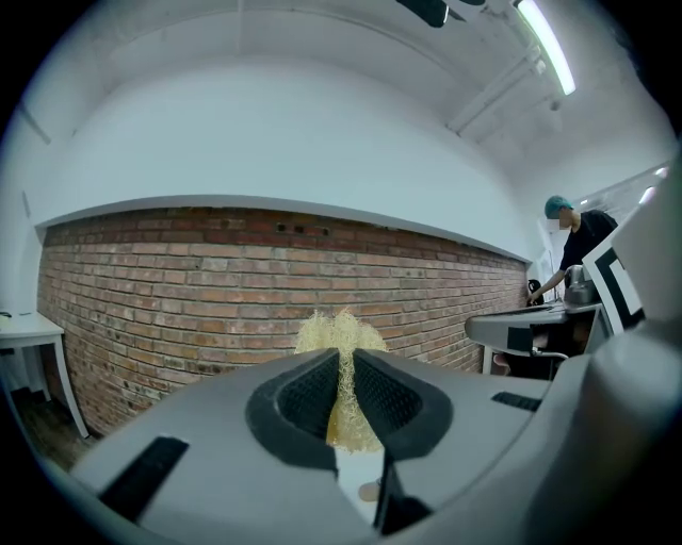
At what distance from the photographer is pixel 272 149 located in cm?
54.0

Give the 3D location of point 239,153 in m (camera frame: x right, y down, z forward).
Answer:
(-0.415, -0.465, 0.493)

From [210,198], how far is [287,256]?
1.225 ft

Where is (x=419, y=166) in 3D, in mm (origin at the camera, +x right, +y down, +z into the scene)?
(462, -628, 824)

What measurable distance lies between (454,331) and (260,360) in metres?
1.083

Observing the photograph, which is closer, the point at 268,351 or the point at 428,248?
the point at 268,351

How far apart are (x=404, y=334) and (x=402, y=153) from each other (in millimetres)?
1014

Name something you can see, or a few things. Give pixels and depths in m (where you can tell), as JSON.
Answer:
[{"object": "person", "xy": [577, 238]}, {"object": "scrubber", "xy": [341, 358], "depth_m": 0.108}]

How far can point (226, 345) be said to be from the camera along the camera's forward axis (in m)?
0.499

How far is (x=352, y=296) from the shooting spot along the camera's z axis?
0.696 m

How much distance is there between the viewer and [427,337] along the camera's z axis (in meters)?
0.792

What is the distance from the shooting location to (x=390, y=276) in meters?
0.778

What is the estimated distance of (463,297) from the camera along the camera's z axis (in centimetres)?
94.8

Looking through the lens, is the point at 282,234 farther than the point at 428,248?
No

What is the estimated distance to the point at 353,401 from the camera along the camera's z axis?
0.096 metres

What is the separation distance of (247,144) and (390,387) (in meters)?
0.843

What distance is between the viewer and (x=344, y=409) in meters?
0.094

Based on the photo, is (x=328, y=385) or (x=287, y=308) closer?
(x=328, y=385)
